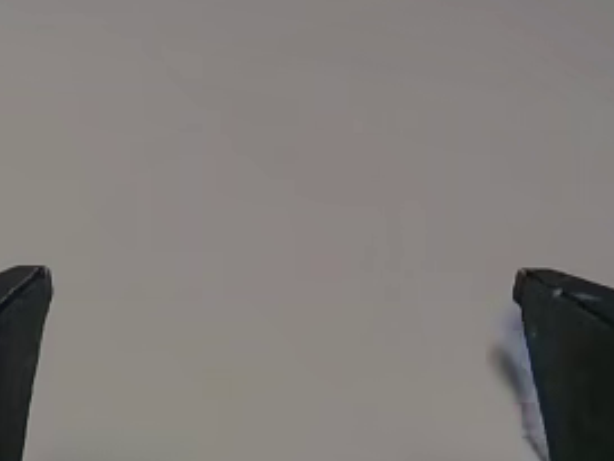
Prompt: What's the depth of the spot at column 536, row 57 in this frame, in m?
Response: From where the picture was taken, the spot at column 536, row 57 is about 0.410 m away.

Prompt: Depth order question: does the spot at column 579, row 381 come after the spot at column 183, row 7 going away from the camera?
Response: No.

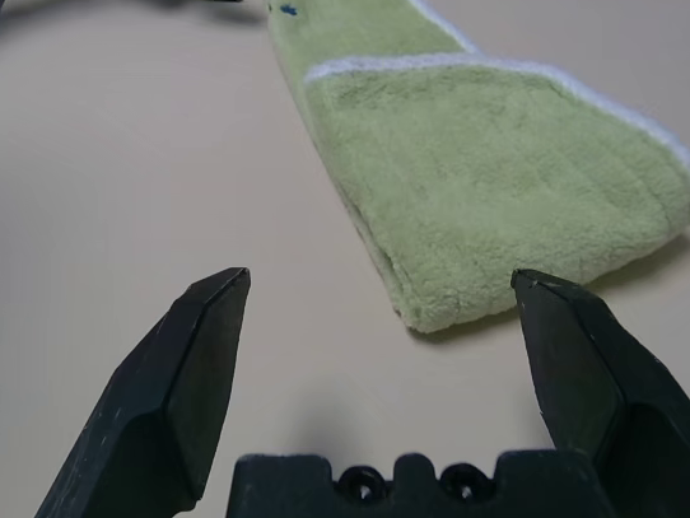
Prompt: What's the depth of the spot at column 600, row 55 in this frame, in m?
Response: From where the picture was taken, the spot at column 600, row 55 is about 0.316 m away.

Prompt: Depth order question: does the spot at column 239, row 115 come after the spot at column 157, row 497 going away from the camera?
Response: Yes.

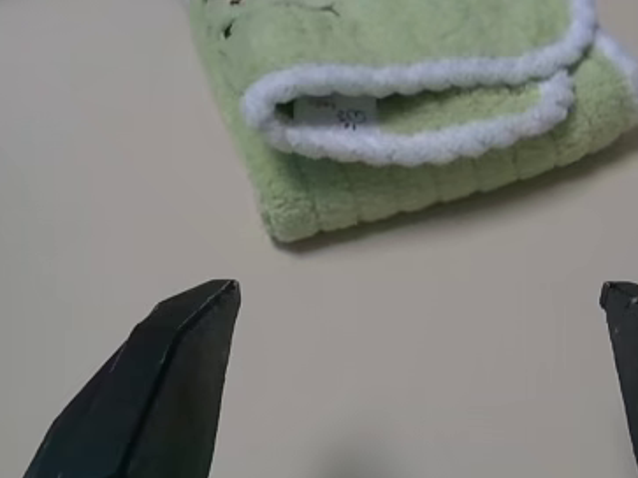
Prompt: What's the depth of the spot at column 283, row 137 in this frame, in m?
Response: From where the picture was taken, the spot at column 283, row 137 is about 0.185 m away.

Prompt: Depth order question: does the spot at column 320, row 429 come after the spot at column 424, row 208 going away from the camera?
Response: No.

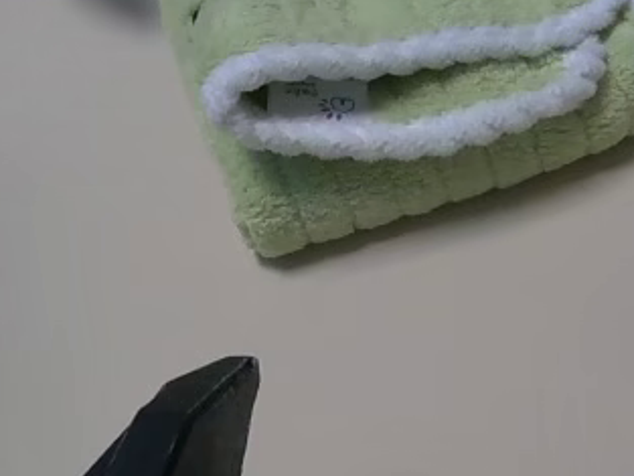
Prompt: What's the depth of the spot at column 9, row 444 in this frame, in m?
Response: From where the picture was taken, the spot at column 9, row 444 is about 0.178 m away.

